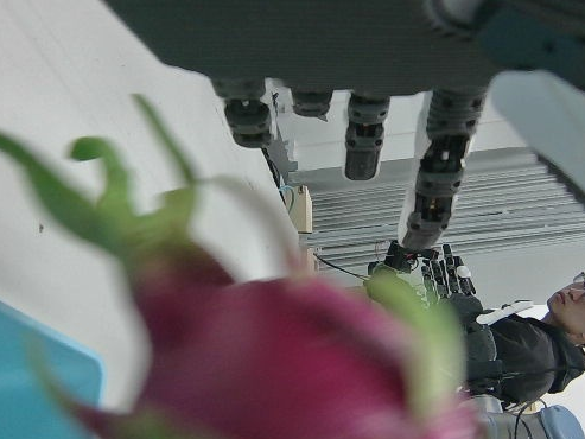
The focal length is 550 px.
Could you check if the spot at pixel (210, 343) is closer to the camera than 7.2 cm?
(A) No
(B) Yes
A
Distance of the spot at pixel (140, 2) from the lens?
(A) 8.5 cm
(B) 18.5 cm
A
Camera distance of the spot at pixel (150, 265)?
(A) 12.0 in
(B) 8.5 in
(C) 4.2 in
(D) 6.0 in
B
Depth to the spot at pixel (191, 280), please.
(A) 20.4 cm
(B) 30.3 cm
A
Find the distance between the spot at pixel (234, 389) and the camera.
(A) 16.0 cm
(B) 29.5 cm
A
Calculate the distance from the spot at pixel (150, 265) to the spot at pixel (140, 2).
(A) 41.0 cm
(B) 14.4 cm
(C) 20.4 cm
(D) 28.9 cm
B
